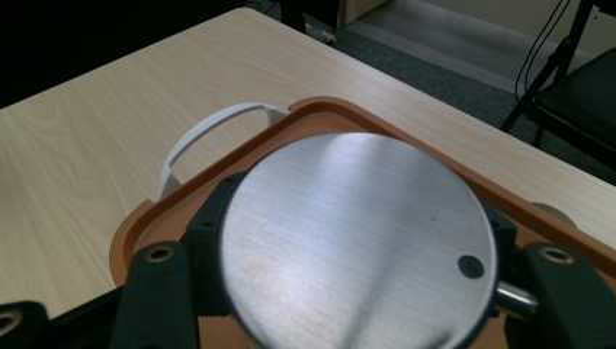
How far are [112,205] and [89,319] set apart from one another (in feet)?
0.894

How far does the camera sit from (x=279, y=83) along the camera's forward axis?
41.2cm

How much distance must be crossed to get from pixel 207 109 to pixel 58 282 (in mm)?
227

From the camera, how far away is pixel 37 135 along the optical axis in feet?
1.222

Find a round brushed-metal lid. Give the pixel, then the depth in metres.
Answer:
[356,240], 0.068 metres

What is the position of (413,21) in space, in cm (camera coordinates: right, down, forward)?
(54.8, -79.1, 162.5)

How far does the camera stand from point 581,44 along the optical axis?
1149mm

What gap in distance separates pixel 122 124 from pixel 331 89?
0.258 metres

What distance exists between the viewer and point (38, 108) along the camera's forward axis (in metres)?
0.406

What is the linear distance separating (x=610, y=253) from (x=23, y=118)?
22.39 inches

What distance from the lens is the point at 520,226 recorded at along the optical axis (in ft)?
0.559

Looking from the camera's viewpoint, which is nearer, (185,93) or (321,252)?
(321,252)

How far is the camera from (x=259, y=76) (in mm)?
425

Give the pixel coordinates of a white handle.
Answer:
(199, 124)

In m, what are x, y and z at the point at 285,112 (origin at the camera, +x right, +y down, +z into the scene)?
(-0.016, -0.043, 0.224)

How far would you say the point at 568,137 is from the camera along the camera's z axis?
26.69 inches

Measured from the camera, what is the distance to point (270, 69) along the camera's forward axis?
0.435 meters

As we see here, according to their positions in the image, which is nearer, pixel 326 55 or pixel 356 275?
pixel 356 275

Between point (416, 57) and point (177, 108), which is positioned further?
point (416, 57)
